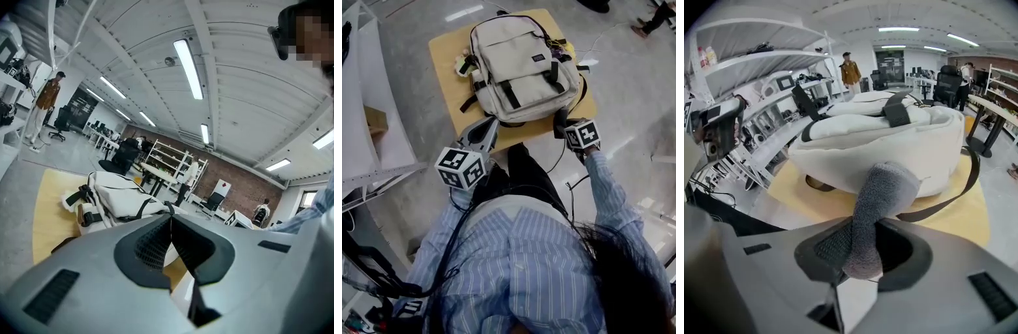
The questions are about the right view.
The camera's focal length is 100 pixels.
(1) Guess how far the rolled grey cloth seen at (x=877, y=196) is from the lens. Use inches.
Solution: The rolled grey cloth seen at (x=877, y=196) has a depth from the camera of 3.7 inches.
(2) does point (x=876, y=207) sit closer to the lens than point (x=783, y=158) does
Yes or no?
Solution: Yes.
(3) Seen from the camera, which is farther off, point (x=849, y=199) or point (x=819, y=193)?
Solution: Measured from the camera, the farther of point (x=849, y=199) and point (x=819, y=193) is point (x=819, y=193).
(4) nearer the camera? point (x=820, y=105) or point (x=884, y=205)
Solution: Of point (x=820, y=105) and point (x=884, y=205), the camera is closer to point (x=884, y=205).
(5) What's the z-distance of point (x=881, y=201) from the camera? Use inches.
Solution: Along the camera's viewing axis, point (x=881, y=201) is 3.7 inches out.
